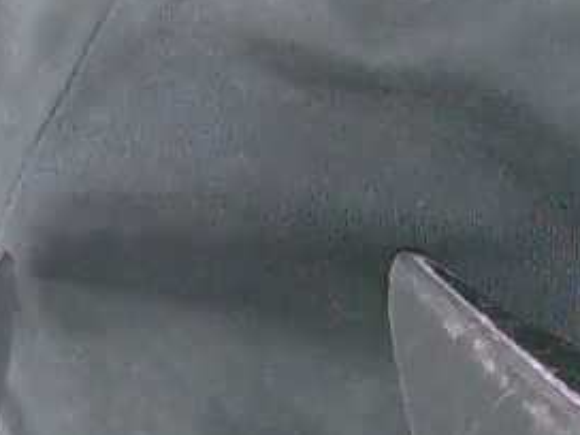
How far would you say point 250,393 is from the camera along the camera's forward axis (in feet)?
0.53

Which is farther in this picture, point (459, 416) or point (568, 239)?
point (568, 239)

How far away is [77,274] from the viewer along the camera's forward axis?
16.5 centimetres

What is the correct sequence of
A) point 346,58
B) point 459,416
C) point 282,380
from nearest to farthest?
point 459,416, point 346,58, point 282,380

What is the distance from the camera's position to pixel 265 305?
15.5cm

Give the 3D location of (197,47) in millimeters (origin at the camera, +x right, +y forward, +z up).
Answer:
(-16, 145, 30)

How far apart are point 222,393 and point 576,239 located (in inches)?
2.77

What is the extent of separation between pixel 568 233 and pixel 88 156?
84mm

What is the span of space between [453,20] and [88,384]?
10.2cm

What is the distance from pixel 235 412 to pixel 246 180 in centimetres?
4.7

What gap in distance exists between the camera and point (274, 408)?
16.1cm

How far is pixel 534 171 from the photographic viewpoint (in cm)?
13.6

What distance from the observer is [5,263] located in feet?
0.46

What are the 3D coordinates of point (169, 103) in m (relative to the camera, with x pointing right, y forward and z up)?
(-0.022, 0.148, 0.020)

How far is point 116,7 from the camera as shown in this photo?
0.15 m

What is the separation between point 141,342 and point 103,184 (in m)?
0.03

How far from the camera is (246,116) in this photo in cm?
14.5

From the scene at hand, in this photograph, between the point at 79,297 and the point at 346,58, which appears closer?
the point at 346,58

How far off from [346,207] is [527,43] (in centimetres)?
3.9

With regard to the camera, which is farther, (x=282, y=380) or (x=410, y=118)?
(x=282, y=380)

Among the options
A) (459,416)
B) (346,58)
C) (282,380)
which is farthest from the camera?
(282,380)

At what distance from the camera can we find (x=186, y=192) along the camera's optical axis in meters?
0.15

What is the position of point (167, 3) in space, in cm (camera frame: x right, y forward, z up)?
(-2.2, 14.5, 3.8)
